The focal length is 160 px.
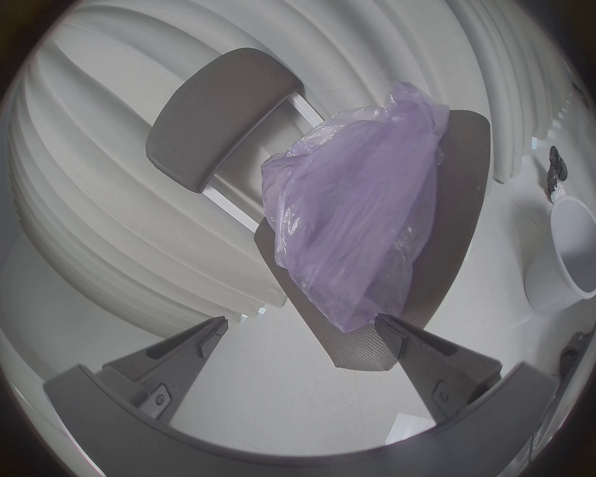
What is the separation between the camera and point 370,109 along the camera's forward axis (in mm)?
230

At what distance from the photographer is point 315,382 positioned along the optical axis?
0.466m

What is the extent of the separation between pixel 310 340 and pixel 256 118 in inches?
30.22

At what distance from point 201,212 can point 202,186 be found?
4.09 inches

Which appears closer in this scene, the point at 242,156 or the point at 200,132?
the point at 200,132

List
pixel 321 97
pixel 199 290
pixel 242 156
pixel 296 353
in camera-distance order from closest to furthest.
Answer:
pixel 321 97
pixel 242 156
pixel 296 353
pixel 199 290

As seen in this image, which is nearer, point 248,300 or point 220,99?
point 220,99

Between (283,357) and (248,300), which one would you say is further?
(248,300)

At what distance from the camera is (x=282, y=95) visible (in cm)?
32.1

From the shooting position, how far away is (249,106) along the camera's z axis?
0.302 meters

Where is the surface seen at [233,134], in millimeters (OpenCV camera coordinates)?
(-148, -240, 313)

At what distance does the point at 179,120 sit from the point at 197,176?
138 millimetres

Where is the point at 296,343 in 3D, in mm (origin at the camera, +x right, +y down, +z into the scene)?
(-7, 451, 618)

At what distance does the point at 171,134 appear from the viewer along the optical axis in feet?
0.839

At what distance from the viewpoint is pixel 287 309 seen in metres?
0.766

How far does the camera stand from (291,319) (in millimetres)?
712

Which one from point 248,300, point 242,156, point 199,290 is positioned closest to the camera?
point 242,156

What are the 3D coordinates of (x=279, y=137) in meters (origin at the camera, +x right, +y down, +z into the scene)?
(-0.054, -0.291, 0.411)

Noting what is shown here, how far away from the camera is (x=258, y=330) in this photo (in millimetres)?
802

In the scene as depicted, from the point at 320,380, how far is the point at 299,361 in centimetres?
12.1

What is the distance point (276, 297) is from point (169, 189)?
25.66 inches

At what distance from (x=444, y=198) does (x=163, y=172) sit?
0.489 metres

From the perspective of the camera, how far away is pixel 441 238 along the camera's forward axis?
0.363 ft
